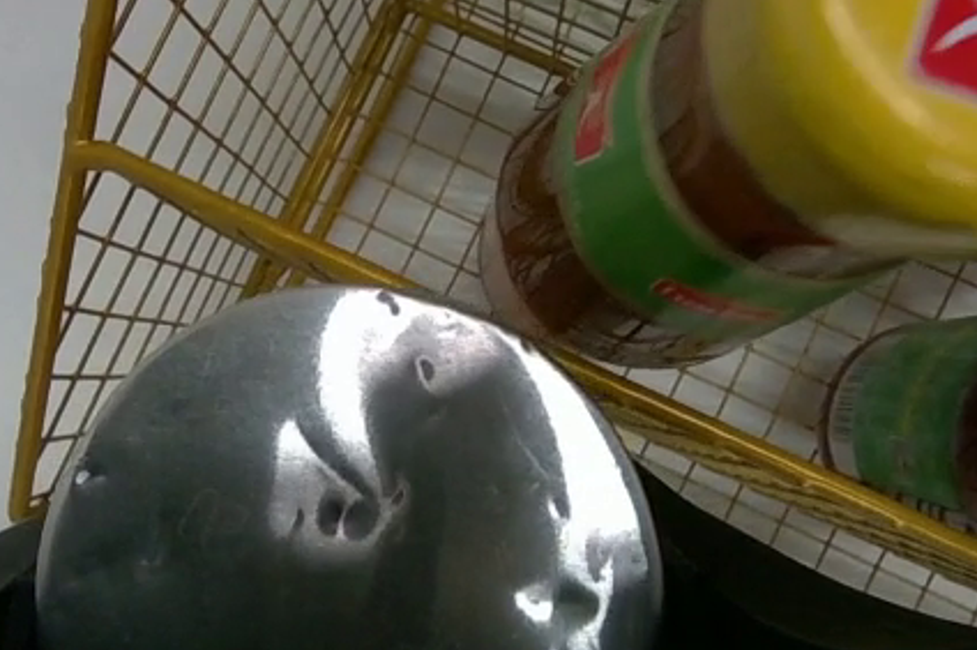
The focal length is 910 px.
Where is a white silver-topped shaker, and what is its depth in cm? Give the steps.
Position in the image: (349, 582)
Endpoints: (38, 582), (662, 582)
Span in pixels = 662 - 38 = 624 px
Physical span ≈ 5.8 cm
Distance from the camera = focal length * physical span / span in pixels = 910 * 5.8 / 624 = 8.5 cm
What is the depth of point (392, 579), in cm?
8.3
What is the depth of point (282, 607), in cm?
8.2
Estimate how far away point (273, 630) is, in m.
0.082
